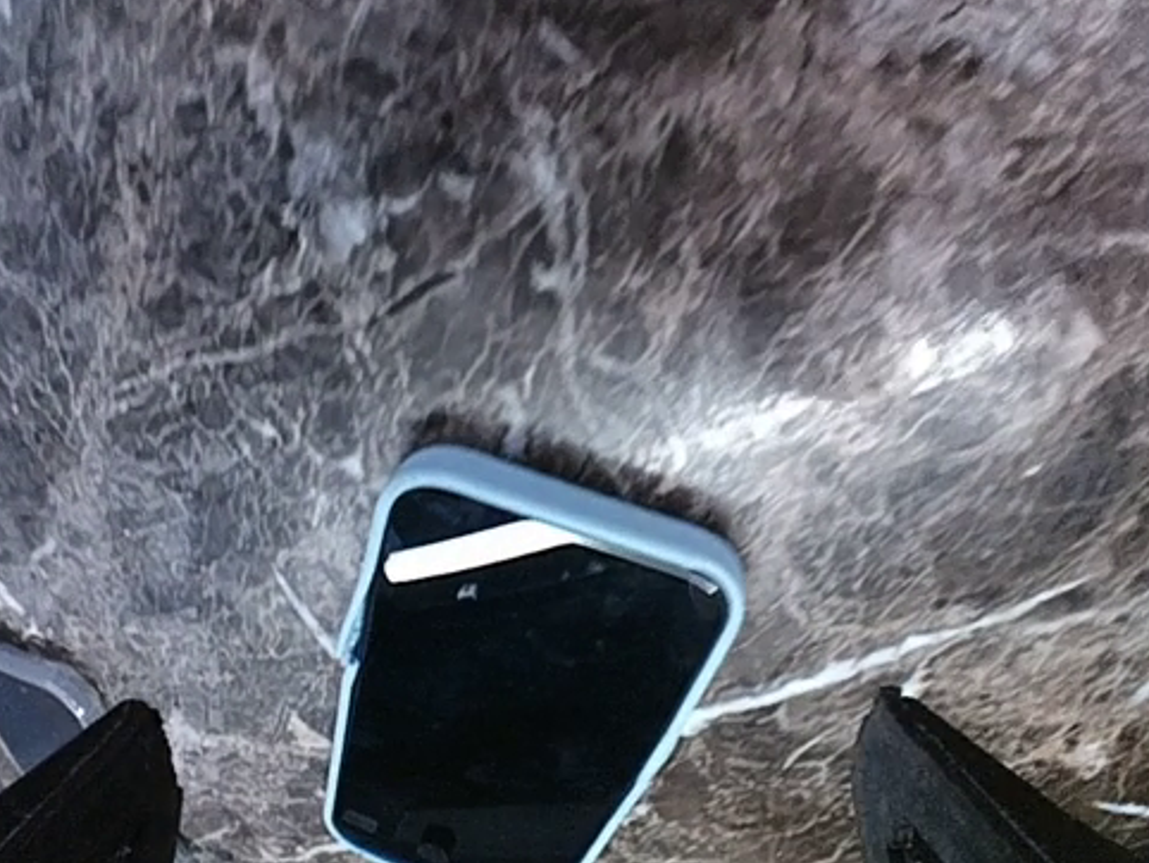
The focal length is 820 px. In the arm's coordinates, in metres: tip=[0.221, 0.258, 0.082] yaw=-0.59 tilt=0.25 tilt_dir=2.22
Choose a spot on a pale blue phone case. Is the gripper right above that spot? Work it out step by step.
Pale blue phone case: at (656, 539)
Where the gripper would land: (594, 514)
Error right in the image ≈ 0.012 m
Error up in the image ≈ -0.004 m
Image right, in the arm's axes = (cos(yaw), sin(yaw)) = (cos(-0.59), sin(-0.59)) = (0.831, -0.556)
Image up, in the arm's axes = (-sin(yaw), cos(yaw)) = (0.556, 0.831)
Move = error right × image right + error up × image up = 0.012 × (0.831, -0.556) + (-0.004) × (0.556, 0.831) = (0.008, -0.010) m
Goal = tip + move = (0.221, 0.258) + (0.008, -0.010) = (0.229, 0.248) m
Length of the move = √(0.008² + (-0.010)²) = 0.013 m
Lined up (within 0.02 m)? 0.013 < 0.02, so yes
